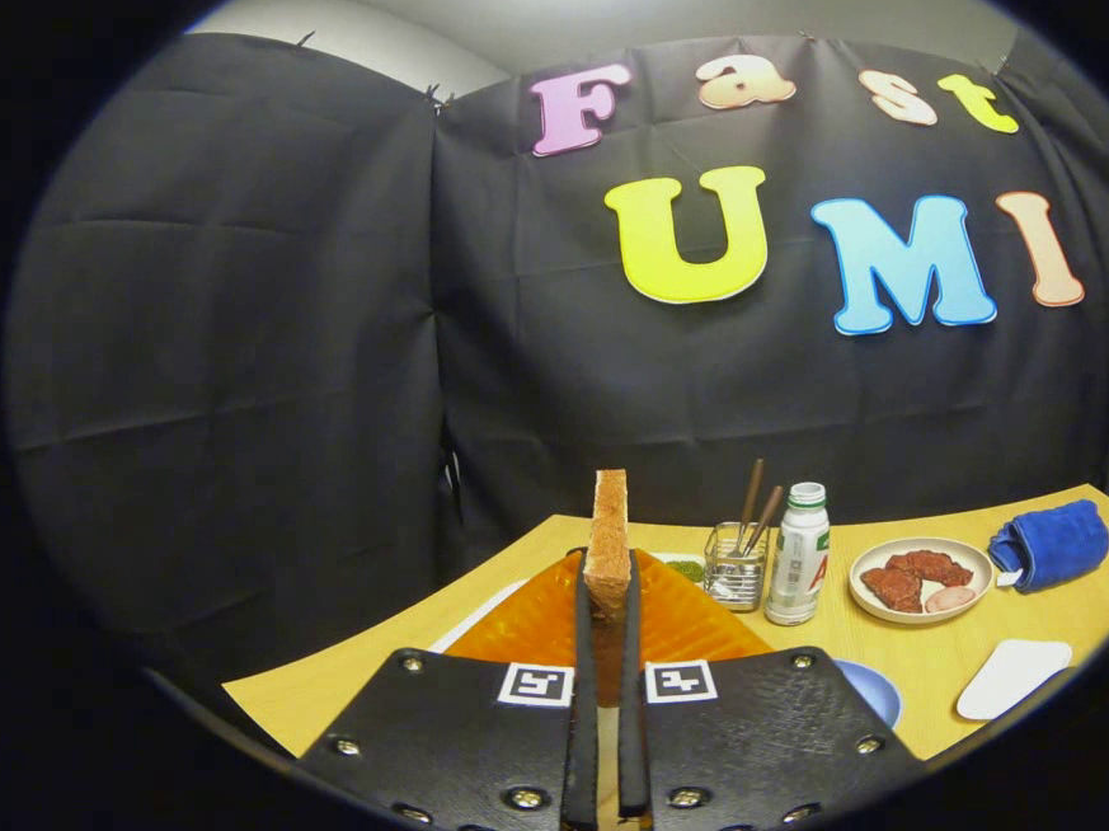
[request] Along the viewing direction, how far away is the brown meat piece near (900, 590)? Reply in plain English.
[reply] It's roughly 36.8 cm from the lens.
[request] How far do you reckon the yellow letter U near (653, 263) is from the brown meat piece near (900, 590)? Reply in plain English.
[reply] Roughly 75.1 cm in a straight line.
